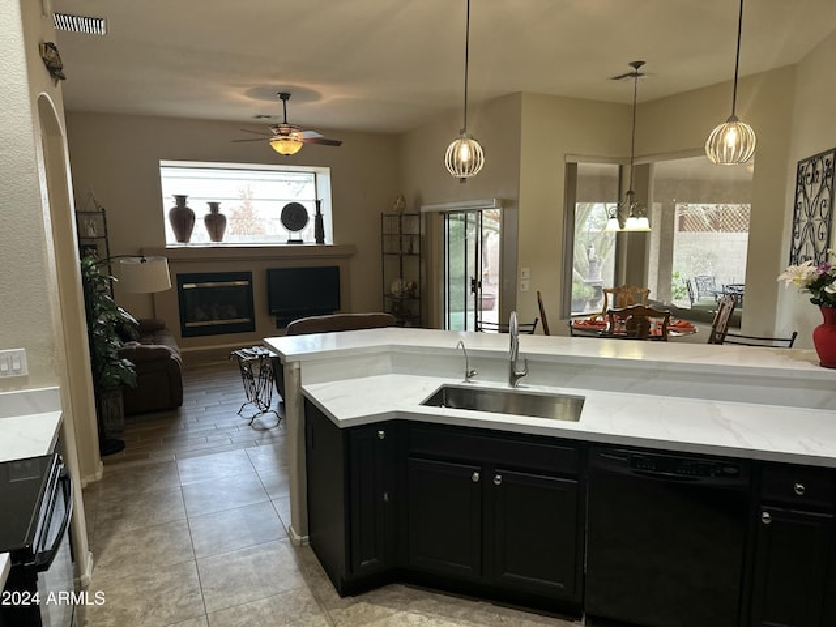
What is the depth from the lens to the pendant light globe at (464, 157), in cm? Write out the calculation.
Edges: (448, 172), (480, 144)
Physical size across the view ≈ 28.7 cm
Size in pixels = √((480 − 448)² + (172 − 144)²) = 43 px
Focal length ≈ 550 px
Depth = focal length × physical size ÷ size in pixels = 550 × 28.7 ÷ 43 = 367.1 cm
